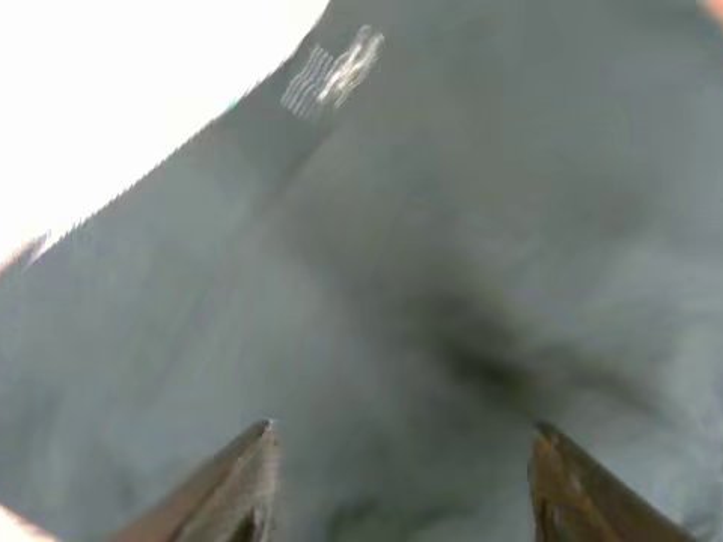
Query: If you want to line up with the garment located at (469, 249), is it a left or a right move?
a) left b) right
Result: b
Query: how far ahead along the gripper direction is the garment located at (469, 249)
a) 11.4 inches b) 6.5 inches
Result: b
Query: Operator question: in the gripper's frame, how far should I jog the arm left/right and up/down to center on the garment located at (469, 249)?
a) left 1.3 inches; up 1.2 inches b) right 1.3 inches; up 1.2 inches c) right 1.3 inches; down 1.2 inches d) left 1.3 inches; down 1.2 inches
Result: c
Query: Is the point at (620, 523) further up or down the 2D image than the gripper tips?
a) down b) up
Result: a
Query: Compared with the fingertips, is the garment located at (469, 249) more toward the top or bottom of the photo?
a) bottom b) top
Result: b
